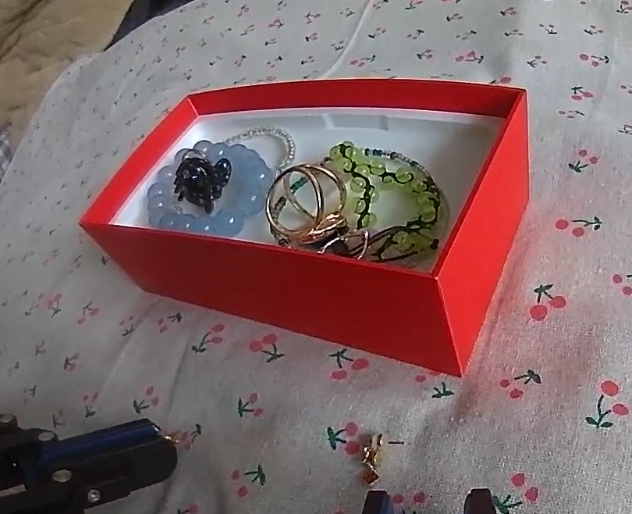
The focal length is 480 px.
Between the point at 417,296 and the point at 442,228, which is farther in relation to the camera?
the point at 442,228

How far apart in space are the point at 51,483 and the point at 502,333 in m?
0.16

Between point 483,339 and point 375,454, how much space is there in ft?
0.18

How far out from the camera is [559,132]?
201 mm

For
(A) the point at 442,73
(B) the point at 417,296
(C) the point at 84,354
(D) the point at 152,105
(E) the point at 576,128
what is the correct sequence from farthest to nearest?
(D) the point at 152,105 → (A) the point at 442,73 → (C) the point at 84,354 → (E) the point at 576,128 → (B) the point at 417,296

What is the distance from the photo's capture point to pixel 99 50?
71.8 centimetres

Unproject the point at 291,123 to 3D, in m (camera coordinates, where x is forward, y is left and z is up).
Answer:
(0.219, 0.013, 0.063)

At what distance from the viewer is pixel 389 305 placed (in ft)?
0.44

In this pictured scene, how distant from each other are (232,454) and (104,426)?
0.07m

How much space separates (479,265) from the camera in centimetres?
14.2

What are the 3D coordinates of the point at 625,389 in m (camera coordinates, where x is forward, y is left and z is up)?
(0.121, -0.094, -0.037)

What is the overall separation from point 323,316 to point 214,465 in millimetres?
66

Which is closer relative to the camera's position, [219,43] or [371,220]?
[371,220]

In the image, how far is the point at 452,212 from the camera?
152mm

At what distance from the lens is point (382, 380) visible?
158mm

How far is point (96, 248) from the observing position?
0.28 meters

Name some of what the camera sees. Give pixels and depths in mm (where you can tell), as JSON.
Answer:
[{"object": "red box", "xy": [301, 294], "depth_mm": 158}, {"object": "beige blanket", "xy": [29, 12]}]

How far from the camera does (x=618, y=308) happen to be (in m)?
0.14
